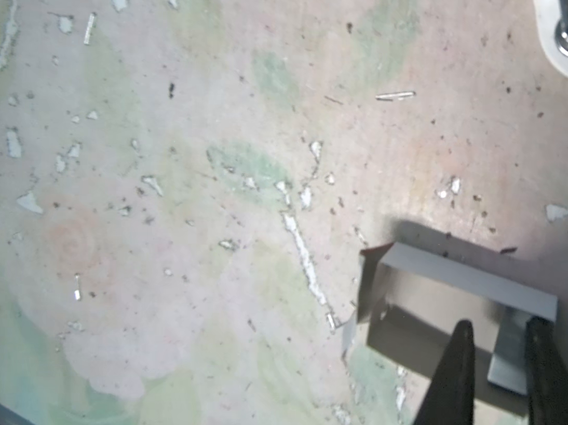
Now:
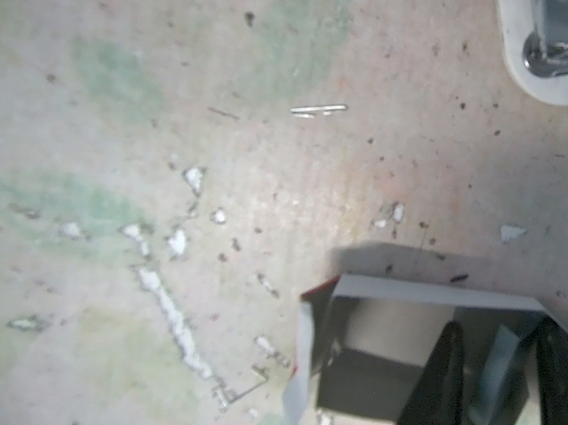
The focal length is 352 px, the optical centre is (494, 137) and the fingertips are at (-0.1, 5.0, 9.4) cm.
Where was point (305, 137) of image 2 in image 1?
[385, 118]
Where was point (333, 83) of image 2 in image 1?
[405, 74]
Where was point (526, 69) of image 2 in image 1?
[558, 50]
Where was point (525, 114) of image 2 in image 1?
[566, 96]
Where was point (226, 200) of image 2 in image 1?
[335, 167]
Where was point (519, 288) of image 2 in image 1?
[563, 271]
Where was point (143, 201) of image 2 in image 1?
[287, 165]
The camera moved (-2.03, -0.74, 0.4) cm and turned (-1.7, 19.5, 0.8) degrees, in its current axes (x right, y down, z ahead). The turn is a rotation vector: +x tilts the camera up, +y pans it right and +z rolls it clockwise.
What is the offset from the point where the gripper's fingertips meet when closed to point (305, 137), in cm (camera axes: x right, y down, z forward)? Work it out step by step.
In image 1: (385, 118)
Lens distortion: small
With the camera's turn undone = (385, 118) rotated by (1.7, -19.5, -0.8) degrees = (231, 106)
Parallax in x = 231 - 305 = -74 px
Pixels from centre = 231 - 494 = -263 px
Depth = (focal length * move right - pixels from centre * move ahead) / parallax = (352 * (-2.03) - (-263) * 0.4) / (-74) = (-714.56 - (-105.2)) / (-74) = -609.36 / (-74) = 8.2 cm
Right of the camera = (x - centre x) * depth / focal length = (305 - 494) * 8.2 / 352 = -4.4 cm
Down from the camera = (y - centre y) * depth / focal length = (137 - 137) * 8.2 / 352 = 0.0 cm
From the fingertips = (right, down, depth) - fingertips = (-4.4, 0.0, 8.2) - (-0.1, 5.0, 9.4) = (-4.3, -5.0, -1.2) cm
Between the fingers? no
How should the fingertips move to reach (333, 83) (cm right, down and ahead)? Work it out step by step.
In image 1: (405, 74)
Lens distortion: small
With the camera's turn undone = (405, 74) rotated by (1.7, -19.5, -0.8) degrees = (257, 54)
Parallax in x = 257 - 333 = -76 px
Pixels from centre = 257 - 494 = -237 px
Depth = (focal length * move right - pixels from centre * move ahead) / parallax = (352 * (-2.03) - (-237) * 0.4) / (-76) = (-714.56 - (-94.8)) / (-76) = -619.76 / (-76) = 8.2 cm
Right of the camera = (x - centre x) * depth / focal length = (333 - 494) * 8.2 / 352 = -3.8 cm
Down from the camera = (y - centre y) * depth / focal length = (83 - 137) * 8.2 / 352 = -1.3 cm
From the fingertips = (right, down, depth) - fingertips = (-3.8, -1.3, 8.2) - (-0.1, 5.0, 9.4) = (-3.7, -6.3, -1.2) cm
Between the fingers? no
